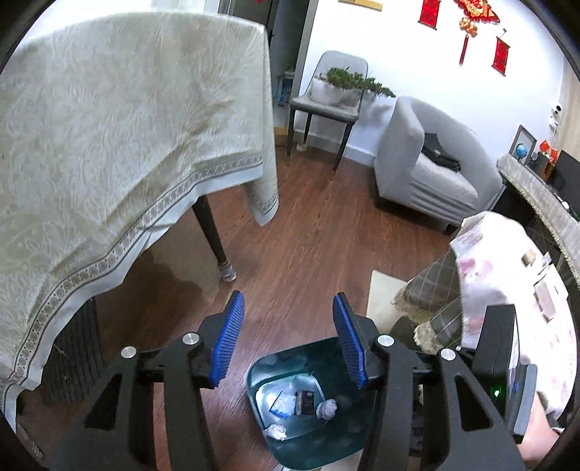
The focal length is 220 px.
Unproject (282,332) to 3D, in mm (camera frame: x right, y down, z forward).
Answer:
(-16, 283, 644)

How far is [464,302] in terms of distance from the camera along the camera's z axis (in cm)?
23.7

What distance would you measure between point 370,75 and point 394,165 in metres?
0.806

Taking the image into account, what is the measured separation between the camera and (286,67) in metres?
2.438

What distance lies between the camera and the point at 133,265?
0.698 m

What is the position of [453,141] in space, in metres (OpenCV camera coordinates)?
(1.108, -0.659, 1.078)

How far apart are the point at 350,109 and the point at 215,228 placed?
3.726 ft

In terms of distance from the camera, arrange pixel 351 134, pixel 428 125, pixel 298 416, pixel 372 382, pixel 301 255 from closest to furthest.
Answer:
pixel 372 382 < pixel 298 416 < pixel 301 255 < pixel 428 125 < pixel 351 134

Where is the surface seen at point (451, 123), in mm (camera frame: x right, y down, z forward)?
(1131, -812, 1072)

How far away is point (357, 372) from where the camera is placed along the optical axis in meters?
0.070

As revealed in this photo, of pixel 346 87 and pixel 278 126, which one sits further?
pixel 278 126

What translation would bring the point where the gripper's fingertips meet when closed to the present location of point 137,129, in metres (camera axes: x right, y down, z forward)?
(-0.150, -0.146, 0.035)

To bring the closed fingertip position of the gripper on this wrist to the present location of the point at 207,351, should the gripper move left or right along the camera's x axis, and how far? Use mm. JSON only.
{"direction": "left", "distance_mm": 32}

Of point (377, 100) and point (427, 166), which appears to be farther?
point (377, 100)

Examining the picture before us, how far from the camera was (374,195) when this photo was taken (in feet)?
4.303

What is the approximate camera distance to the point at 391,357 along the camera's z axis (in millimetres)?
67

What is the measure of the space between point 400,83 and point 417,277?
1459 millimetres

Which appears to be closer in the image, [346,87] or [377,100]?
[346,87]

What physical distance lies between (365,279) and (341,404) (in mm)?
506

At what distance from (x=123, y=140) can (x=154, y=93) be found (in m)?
0.059

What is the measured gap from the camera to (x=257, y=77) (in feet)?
0.923

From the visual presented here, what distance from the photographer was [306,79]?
53.38 inches

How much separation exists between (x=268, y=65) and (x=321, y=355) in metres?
0.607

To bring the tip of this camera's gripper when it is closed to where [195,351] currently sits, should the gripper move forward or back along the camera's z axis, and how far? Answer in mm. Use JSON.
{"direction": "back", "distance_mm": 56}

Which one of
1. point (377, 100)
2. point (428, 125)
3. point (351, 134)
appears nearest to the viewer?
point (428, 125)

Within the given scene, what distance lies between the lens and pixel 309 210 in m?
1.086

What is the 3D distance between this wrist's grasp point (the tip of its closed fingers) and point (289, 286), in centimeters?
64.8
